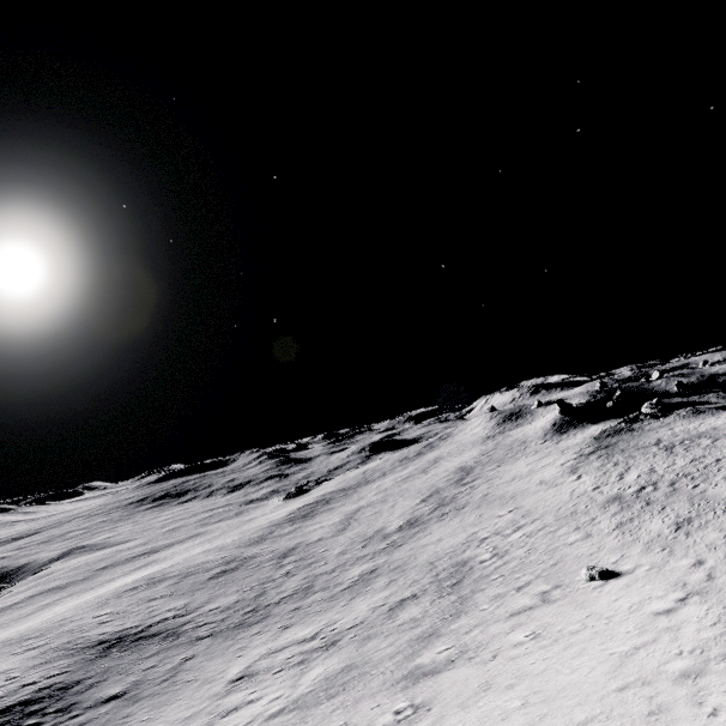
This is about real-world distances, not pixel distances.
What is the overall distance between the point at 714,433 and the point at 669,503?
20321 mm

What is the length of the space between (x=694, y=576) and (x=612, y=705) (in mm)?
9452

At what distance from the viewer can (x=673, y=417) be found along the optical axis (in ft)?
168

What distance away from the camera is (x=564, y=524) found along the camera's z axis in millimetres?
28950

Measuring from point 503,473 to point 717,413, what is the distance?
26065 millimetres

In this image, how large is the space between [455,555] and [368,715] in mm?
19086

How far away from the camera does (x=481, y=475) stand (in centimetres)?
5556

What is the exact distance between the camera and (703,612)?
13.5 m

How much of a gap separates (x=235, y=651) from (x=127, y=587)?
106 feet

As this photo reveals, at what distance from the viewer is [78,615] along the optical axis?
3895 centimetres

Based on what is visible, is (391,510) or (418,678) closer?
(418,678)

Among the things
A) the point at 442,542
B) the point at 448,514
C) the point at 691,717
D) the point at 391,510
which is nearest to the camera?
the point at 691,717

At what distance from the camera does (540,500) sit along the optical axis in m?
36.4

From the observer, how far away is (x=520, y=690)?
40.9ft

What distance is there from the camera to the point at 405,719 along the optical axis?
12912 millimetres

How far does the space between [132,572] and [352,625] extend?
62526mm

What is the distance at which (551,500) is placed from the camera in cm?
3537

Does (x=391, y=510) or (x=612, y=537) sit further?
(x=391, y=510)

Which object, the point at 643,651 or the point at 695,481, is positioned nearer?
the point at 643,651

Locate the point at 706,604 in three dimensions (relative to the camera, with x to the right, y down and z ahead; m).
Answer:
(12.53, 8.90, 14.01)

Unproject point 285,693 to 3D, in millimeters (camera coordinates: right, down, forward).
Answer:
(-3813, 16332, 18411)

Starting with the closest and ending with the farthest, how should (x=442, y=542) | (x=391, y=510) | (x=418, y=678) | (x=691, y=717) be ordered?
(x=691, y=717), (x=418, y=678), (x=442, y=542), (x=391, y=510)

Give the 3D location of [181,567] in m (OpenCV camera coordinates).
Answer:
(-25.02, 28.39, 51.71)
